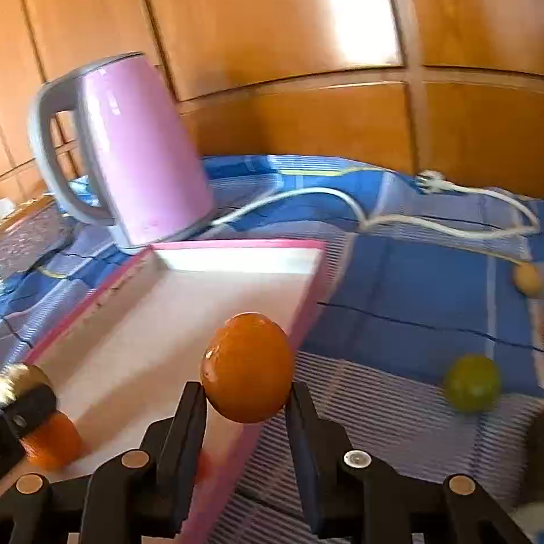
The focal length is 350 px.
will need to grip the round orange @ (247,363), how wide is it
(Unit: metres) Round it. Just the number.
0.03
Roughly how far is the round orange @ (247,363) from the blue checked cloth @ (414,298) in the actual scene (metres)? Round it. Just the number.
0.19
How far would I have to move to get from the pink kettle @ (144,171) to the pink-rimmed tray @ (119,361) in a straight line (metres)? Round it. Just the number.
0.22
